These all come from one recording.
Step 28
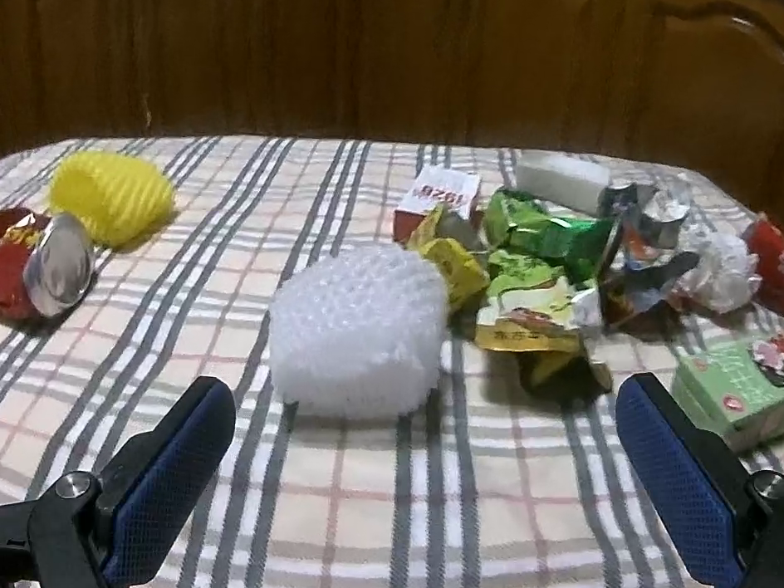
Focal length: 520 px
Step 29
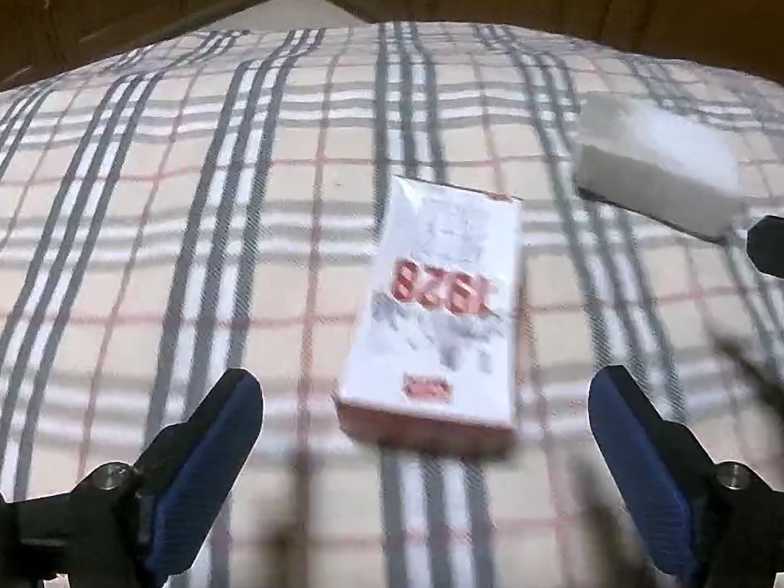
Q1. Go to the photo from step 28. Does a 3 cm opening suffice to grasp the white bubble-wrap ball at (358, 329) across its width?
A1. no

